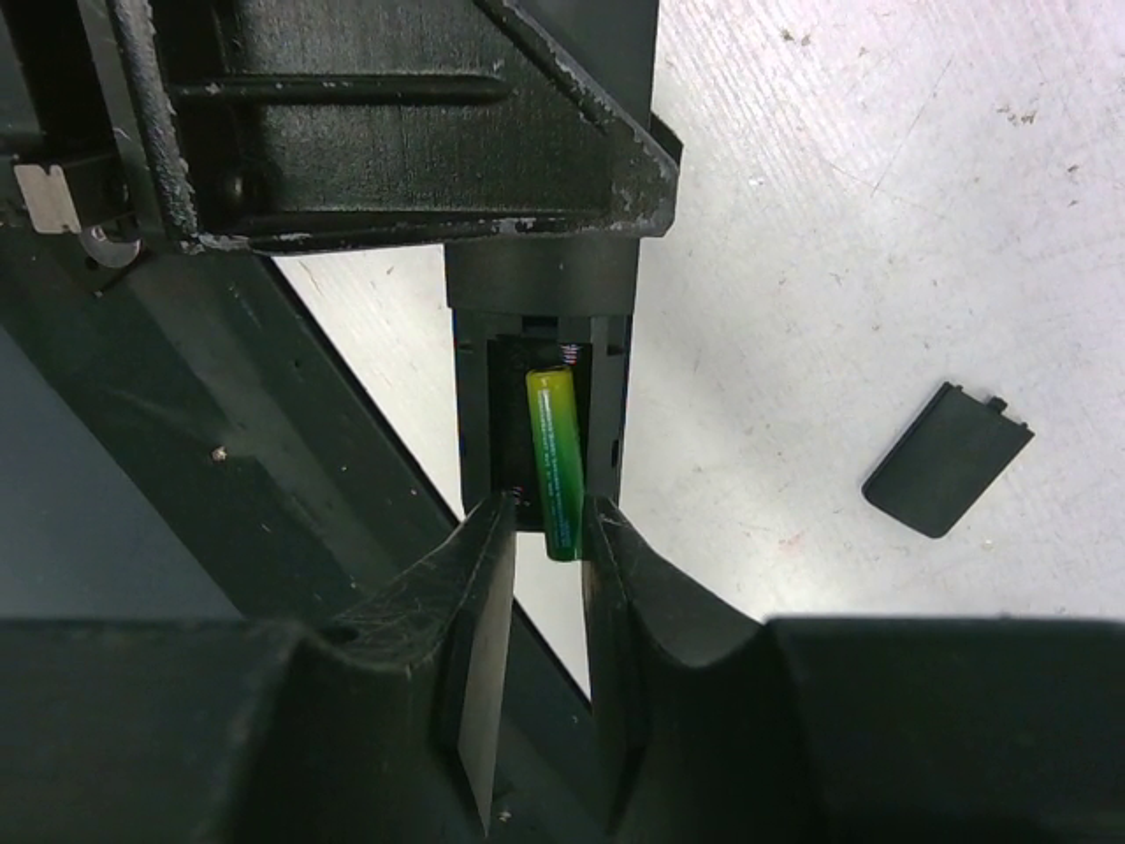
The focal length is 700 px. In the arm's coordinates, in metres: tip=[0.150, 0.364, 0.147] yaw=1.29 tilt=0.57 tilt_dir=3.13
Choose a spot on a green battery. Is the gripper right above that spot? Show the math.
Green battery: pixel (552, 405)
Spot straight below the gripper: (548, 500)
Gap right in the image ~ 0.001 m
Gap up in the image ~ 0.021 m
Image right, in the arm's axes = (cos(yaw), sin(yaw)) = (cos(1.29), sin(1.29)) = (0.277, 0.961)
Image up, in the arm's axes = (-sin(yaw), cos(yaw)) = (-0.961, 0.277)
Move = gap right * image right + gap up * image up = 0.001 * (0.277, 0.961) + 0.021 * (-0.961, 0.277) = (-0.020, 0.007) m
Goal = tip + move = (0.150, 0.364) + (-0.020, 0.007) = (0.130, 0.371) m
Length of the move = sqrt((-0.020)**2 + 0.007**2) = 0.021 m
Lined up (within 0.02 m)? 0.021 >= 0.02, so no
